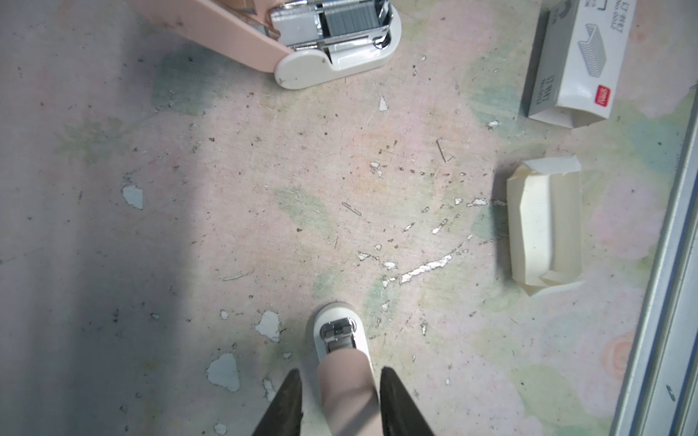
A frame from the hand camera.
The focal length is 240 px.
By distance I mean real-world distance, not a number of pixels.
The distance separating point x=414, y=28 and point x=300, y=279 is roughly 13.8 cm.
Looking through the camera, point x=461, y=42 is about 13.1 cm away.
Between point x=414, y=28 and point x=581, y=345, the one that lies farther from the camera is point x=581, y=345.
